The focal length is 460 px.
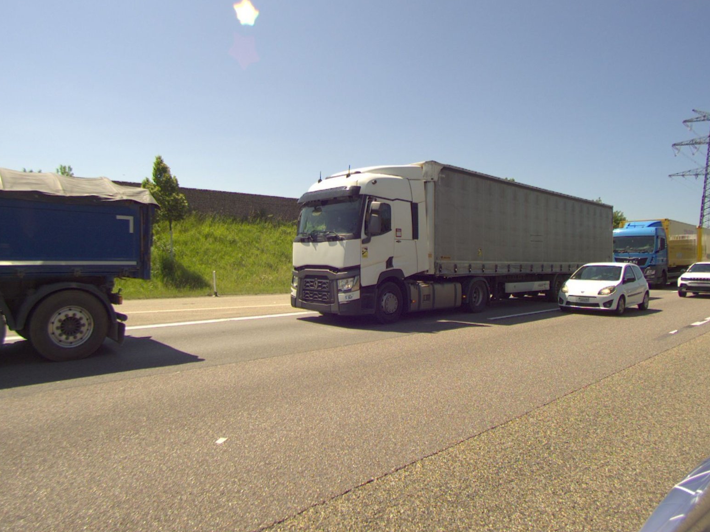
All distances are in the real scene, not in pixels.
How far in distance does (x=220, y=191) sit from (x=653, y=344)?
25225mm

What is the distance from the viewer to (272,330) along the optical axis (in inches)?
376

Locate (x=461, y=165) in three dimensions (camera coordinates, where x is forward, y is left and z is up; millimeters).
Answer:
(12778, -2885, 2663)

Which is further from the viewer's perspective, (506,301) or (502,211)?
(506,301)

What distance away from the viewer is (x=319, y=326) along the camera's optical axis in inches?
401

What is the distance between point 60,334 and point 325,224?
5977 millimetres

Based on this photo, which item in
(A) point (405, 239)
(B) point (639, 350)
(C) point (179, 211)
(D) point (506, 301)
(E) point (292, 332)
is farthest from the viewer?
(C) point (179, 211)

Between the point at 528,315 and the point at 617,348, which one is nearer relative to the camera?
the point at 617,348

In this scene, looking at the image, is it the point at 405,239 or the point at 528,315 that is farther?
the point at 528,315

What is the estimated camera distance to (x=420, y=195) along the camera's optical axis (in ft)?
38.2

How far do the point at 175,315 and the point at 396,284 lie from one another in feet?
19.4

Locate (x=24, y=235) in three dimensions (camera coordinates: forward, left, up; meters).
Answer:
(5.92, 4.49, 0.40)

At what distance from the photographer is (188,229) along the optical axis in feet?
85.4

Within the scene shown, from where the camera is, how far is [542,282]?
16.6 m

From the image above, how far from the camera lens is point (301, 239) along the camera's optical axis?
37.1ft

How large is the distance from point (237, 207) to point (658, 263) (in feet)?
81.6

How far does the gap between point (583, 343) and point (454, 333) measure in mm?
2295

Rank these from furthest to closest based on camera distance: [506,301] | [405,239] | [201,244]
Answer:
[201,244] → [506,301] → [405,239]

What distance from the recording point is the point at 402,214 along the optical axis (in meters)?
11.2

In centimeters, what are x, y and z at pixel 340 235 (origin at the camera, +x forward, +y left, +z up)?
(1031, 33, 67)

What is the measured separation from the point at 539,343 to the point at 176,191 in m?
24.0

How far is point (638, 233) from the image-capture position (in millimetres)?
27274

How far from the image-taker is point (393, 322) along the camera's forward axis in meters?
11.1
